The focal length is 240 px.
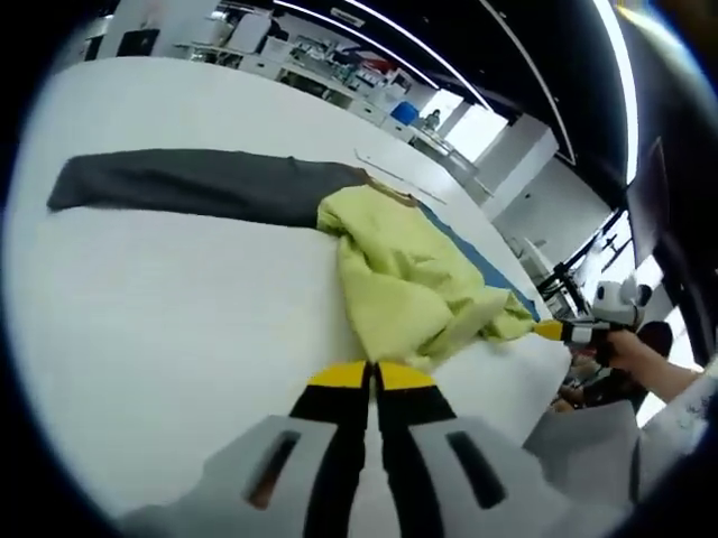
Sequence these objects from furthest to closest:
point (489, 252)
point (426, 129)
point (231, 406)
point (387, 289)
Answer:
point (426, 129), point (489, 252), point (387, 289), point (231, 406)

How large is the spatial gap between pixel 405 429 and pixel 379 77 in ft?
23.27

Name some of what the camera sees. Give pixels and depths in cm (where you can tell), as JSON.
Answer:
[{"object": "dark grey sleeve", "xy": [191, 186], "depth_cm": 16.9}, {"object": "white table", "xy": [158, 325]}]

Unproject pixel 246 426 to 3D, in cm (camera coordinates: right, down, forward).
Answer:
(-6.9, 9.2, 9.5)

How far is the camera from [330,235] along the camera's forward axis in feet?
0.82

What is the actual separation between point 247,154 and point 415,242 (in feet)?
0.87

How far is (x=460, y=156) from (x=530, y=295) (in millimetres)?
2532

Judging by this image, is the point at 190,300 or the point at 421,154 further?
the point at 421,154

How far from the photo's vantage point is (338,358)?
161 millimetres

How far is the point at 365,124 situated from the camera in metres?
0.85

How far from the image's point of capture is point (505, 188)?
3.97m

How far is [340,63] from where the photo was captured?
446.8cm

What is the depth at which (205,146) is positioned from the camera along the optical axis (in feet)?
0.74

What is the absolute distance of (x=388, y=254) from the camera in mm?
234

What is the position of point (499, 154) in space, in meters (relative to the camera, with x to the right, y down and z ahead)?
(2.633, -2.182, 3.888)

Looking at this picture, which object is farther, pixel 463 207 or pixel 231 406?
pixel 463 207

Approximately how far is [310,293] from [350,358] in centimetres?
6.1

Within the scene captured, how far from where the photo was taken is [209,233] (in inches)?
6.36
